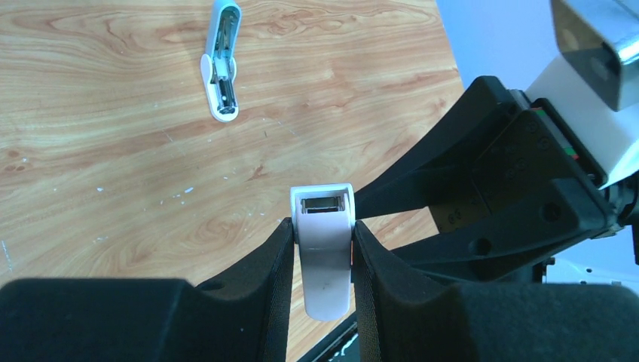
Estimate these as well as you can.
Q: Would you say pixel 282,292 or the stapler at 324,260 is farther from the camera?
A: The stapler at 324,260.
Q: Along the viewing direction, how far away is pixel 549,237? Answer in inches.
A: About 5.0 inches.
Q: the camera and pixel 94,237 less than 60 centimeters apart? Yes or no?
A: Yes.
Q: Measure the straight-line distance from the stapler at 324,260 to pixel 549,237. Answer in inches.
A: About 3.5 inches.
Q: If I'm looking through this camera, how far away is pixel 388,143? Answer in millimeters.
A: About 493 millimeters.
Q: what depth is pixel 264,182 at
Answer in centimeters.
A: About 35.7 centimeters.
